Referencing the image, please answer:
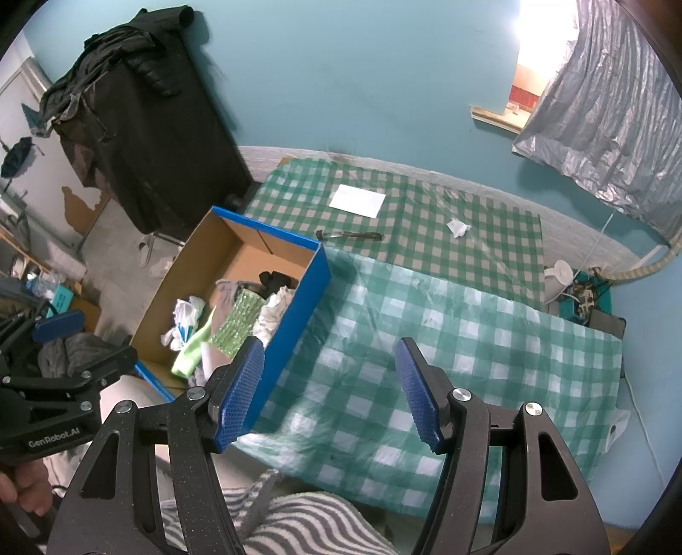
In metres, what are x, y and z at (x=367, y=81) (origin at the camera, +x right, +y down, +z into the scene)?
(0.116, -0.603, 0.649)

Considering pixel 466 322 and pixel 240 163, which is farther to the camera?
pixel 240 163

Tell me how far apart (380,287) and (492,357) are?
8.90 inches

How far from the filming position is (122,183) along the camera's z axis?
28.26 inches

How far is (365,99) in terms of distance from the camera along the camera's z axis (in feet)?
2.35

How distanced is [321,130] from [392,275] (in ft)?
2.45

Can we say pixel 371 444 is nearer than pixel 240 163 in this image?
Yes

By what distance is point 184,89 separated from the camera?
0.70 m

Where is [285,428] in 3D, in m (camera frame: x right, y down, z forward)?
(-0.069, 0.234, 0.355)

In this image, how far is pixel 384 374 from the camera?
0.37m

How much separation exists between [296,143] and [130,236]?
5.164 ft

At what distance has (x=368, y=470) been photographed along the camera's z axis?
1.020 feet

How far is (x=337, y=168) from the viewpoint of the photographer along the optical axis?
1.01 meters

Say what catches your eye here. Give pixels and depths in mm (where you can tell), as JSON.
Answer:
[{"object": "crumpled tissue", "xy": [458, 227], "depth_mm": 821}, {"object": "box", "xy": [299, 316], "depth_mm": 373}, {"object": "striped sleeve", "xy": [307, 525]}, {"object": "tablecloth", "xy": [426, 325], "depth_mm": 395}, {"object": "white paper", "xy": [357, 201], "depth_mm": 943}]

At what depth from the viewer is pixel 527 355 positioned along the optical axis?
34.0 centimetres

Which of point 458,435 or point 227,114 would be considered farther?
point 227,114

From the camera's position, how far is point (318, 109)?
32.16 inches

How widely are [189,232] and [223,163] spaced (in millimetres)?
361
